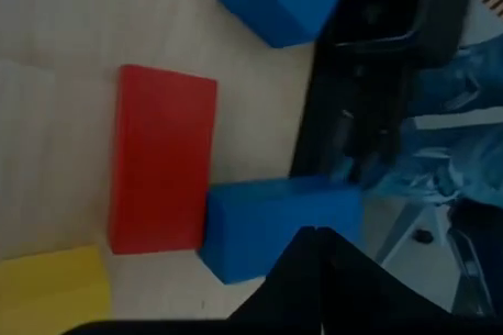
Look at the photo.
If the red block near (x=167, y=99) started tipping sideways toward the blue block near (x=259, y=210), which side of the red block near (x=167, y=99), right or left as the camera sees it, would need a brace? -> right
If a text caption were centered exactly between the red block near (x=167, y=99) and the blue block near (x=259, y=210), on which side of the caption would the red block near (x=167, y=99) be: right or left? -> left
